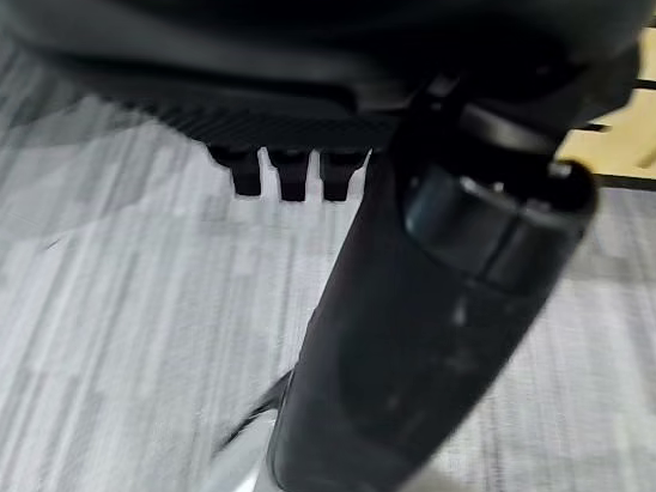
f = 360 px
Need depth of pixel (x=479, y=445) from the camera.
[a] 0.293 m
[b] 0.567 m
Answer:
[b] 0.567 m
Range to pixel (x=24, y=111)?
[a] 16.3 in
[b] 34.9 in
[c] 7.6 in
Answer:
[b] 34.9 in
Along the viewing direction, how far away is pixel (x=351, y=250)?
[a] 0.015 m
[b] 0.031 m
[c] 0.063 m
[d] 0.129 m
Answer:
[c] 0.063 m
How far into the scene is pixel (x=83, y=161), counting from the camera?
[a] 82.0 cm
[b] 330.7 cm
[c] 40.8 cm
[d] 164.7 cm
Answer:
[a] 82.0 cm
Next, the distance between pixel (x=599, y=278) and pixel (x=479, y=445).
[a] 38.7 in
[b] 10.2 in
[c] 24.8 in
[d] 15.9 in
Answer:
[d] 15.9 in
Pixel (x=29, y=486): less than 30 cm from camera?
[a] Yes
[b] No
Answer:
[b] No
